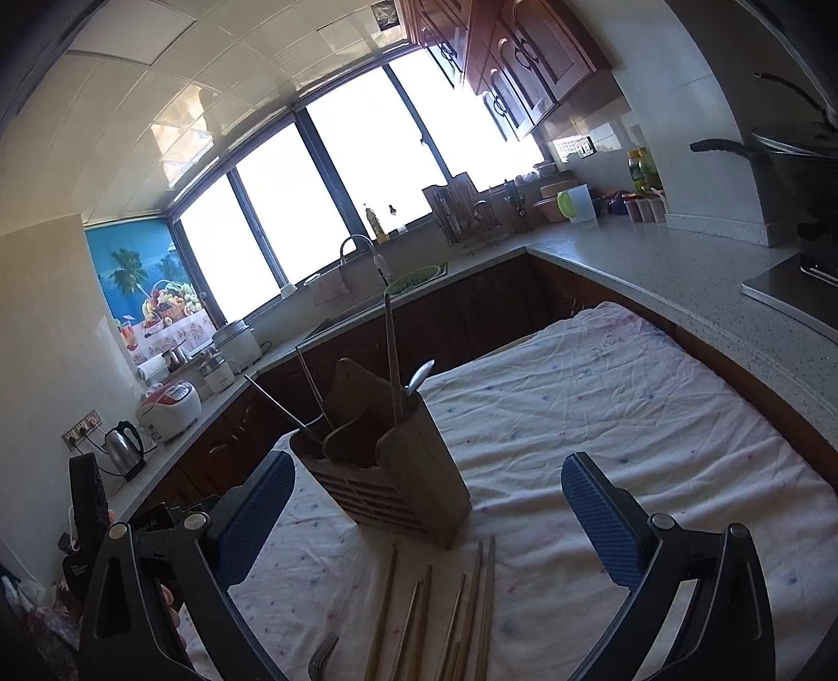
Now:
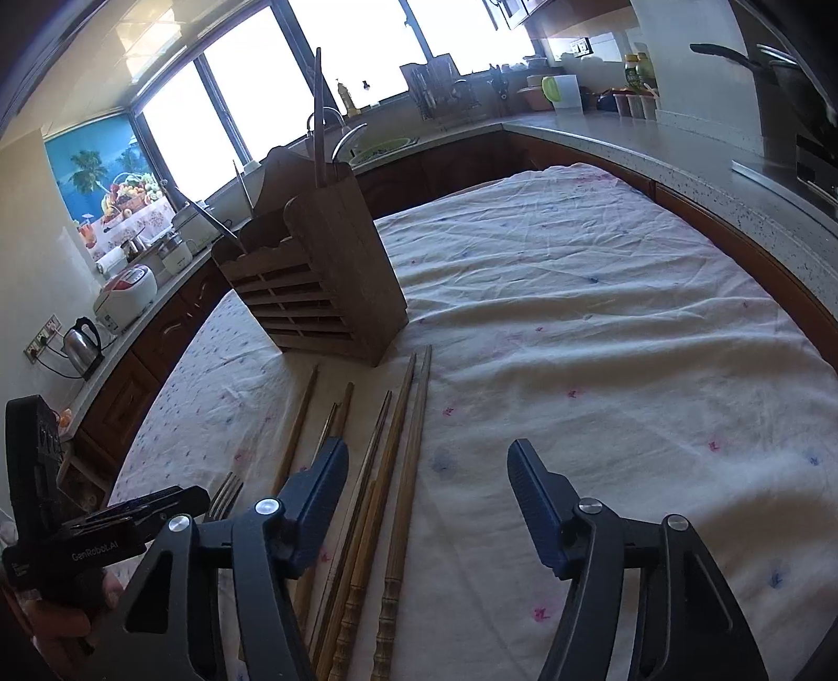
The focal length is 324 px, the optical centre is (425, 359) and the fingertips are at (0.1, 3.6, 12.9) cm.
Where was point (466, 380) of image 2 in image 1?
[524, 565]
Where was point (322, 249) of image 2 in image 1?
[407, 478]
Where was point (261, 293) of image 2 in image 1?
[343, 488]
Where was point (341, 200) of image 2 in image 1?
[416, 429]
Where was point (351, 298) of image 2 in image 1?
[432, 511]
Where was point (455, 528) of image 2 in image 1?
[519, 670]
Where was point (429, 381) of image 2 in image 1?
[494, 565]
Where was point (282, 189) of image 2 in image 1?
[354, 396]
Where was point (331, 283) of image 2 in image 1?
[415, 502]
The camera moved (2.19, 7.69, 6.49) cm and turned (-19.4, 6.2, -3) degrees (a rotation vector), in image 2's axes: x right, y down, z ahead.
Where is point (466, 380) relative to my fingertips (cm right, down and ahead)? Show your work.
Same point in image 1: (524, 565)
Lens distortion: too large to triangulate
Estimated depth ≈ 20.7 cm
Right of the camera = (x - centre x) · depth / focal length = (466 - 425) · 20.7 / 324 = 2.6 cm
Down from the camera = (y - centre y) · depth / focal length = (380 - 359) · 20.7 / 324 = 1.3 cm
From the fingertips = (right, down, depth) - fingertips = (2.6, 1.3, 20.7) - (0.1, 3.6, 12.9) = (2.5, -2.3, 7.8) cm
Between the fingers? no
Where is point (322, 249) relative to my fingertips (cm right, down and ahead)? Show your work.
Same point in image 1: (407, 478)
Lens distortion: too large to triangulate
Estimated depth ≈ 19.2 cm
Right of the camera ≈ -6.7 cm
Down from the camera ≈ -7.1 cm
From the fingertips = (right, down, depth) - fingertips = (-6.7, -7.1, 19.2) - (0.1, 3.6, 12.9) = (-6.8, -10.7, 6.3) cm
Between the fingers? no
